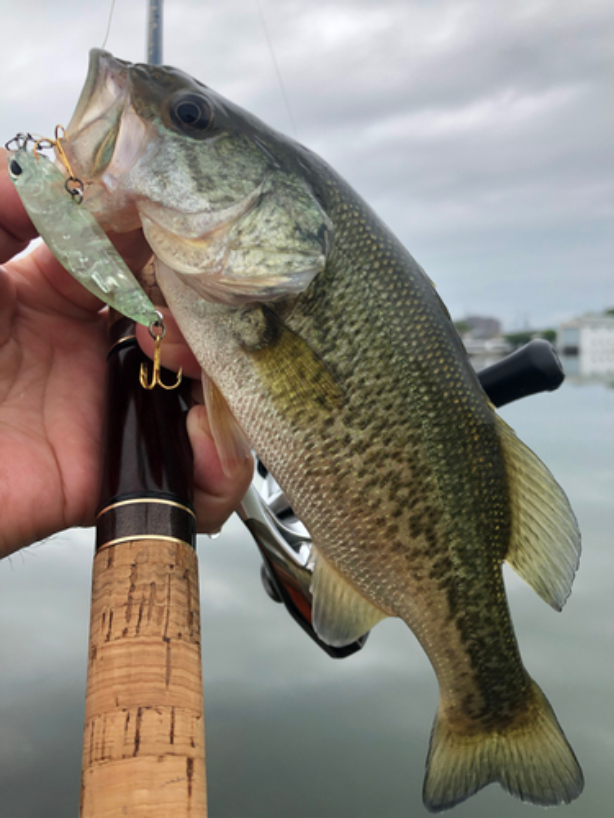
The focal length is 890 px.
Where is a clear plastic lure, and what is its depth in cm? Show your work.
Pixel: (76, 236)
Edge pixels: (12, 152), (148, 326)
Apparent span = sqrt((148 - 12)**2 + (326 - 152)**2) = 221 px
True span ~ 5.0 cm
Distance = focal length * true span / apparent span = 890 * 5.0 / 221 = 20.1 cm
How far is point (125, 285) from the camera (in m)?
0.20
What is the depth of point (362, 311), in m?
0.23
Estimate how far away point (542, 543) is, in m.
0.25
